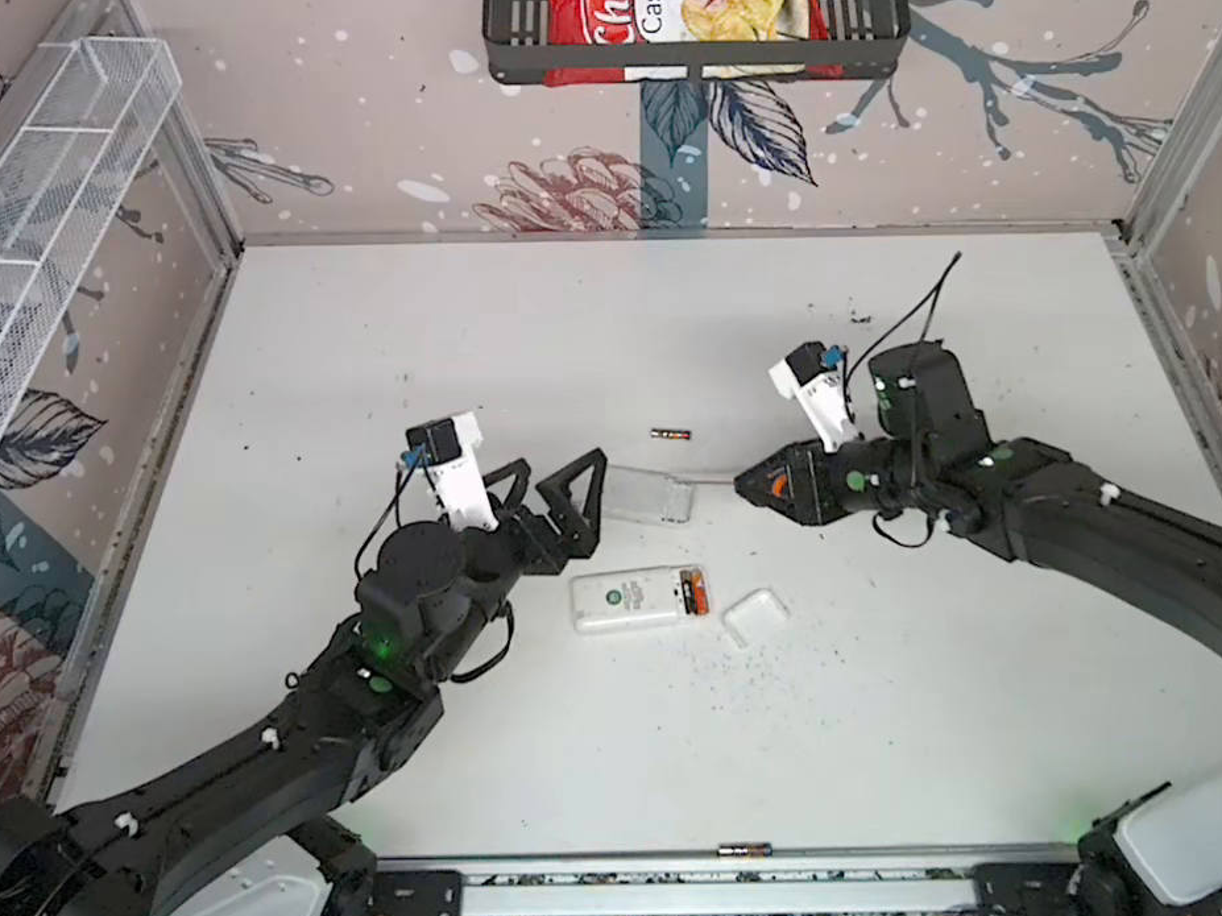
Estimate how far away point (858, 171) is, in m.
1.218
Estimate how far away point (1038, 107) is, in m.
1.147
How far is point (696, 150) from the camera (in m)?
1.197
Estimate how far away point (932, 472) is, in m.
0.702
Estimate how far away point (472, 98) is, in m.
1.132
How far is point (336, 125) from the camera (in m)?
1.138
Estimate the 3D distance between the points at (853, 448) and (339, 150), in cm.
74.1
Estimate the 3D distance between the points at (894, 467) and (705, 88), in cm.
56.1
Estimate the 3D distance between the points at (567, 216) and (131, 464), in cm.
59.3
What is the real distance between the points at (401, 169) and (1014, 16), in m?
0.741
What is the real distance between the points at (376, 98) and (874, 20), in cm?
57.4
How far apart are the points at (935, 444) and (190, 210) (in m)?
0.957
